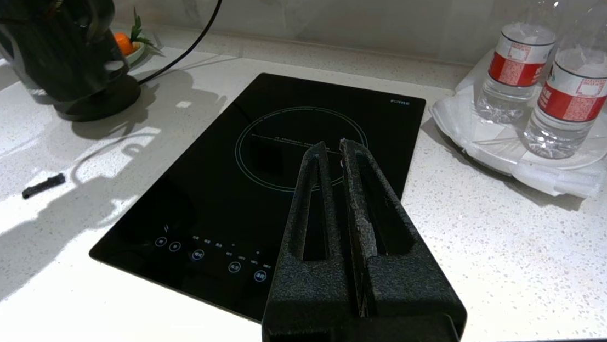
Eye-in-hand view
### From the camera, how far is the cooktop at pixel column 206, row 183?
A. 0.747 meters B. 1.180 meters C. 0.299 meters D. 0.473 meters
D

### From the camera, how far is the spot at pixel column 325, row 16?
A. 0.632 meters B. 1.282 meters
A

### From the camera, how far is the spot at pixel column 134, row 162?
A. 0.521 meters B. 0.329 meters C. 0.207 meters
A

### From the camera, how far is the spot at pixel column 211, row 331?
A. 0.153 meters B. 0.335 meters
B

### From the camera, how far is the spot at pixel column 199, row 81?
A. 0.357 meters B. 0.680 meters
B

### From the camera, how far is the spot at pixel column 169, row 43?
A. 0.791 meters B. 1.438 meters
A

